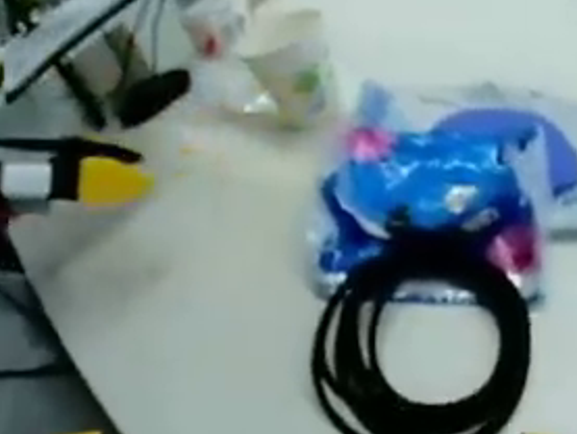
[request] Would you say the paper cup @ (x=282, y=46) is wider than 10 centimetres? Answer yes or no.
[reply] no
